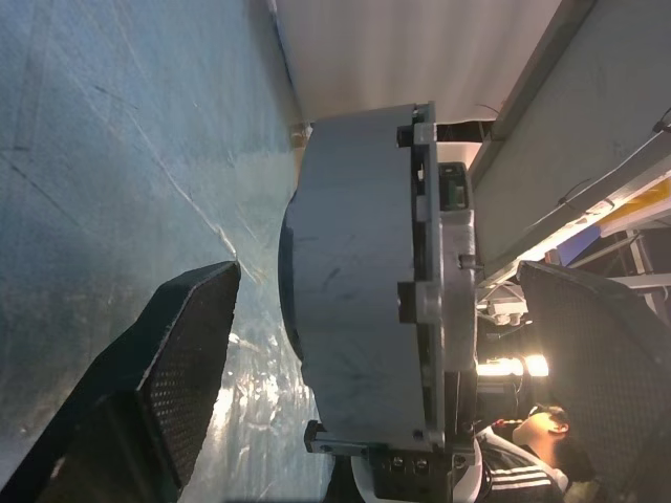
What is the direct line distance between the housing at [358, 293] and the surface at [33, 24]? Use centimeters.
12.0 cm

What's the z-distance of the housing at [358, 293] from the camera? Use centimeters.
8.4 cm

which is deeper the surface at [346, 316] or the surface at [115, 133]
The surface at [115, 133]

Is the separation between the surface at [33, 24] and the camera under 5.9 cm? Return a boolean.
False

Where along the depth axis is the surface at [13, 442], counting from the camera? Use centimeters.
9.3 cm

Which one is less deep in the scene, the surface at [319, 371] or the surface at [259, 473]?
The surface at [319, 371]

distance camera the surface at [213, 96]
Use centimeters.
28.1 cm

